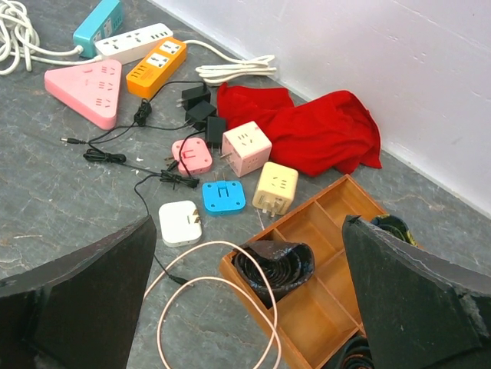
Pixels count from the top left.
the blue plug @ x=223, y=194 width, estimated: 64 mm
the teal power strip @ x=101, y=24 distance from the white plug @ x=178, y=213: 431 mm
